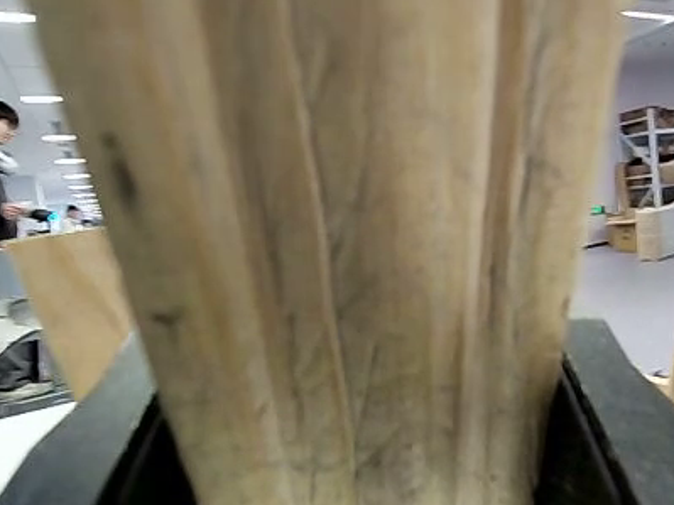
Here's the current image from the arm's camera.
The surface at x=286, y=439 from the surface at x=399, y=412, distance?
14 millimeters
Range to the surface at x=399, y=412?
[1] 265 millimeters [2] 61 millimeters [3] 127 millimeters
2
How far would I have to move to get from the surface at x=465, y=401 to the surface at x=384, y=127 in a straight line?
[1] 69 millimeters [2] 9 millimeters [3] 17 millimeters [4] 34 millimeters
4
